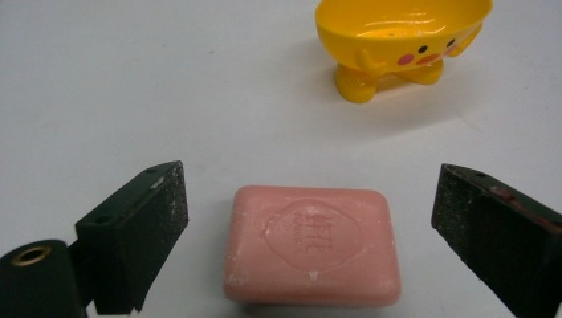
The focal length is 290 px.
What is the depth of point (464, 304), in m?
0.140
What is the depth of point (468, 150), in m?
0.192
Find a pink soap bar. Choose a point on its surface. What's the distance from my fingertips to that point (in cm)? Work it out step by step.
Where the fingertips would meet: pixel (305, 178), depth: about 11.4 cm
Pink soap bar: pixel (310, 253), depth: about 12.4 cm
Ahead = object depth - fingertip depth = 12.4 - 11.4 = 1.0 cm
Right of the fingertips: about 0.3 cm
Down from the fingertips: about 3.3 cm
Straight-line distance = sqrt(ahead^2 + right^2 + down^2) = sqrt(1.0^2 + 0.3^2 + 3.3^2) = 3.5 cm
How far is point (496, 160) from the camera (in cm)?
18.8
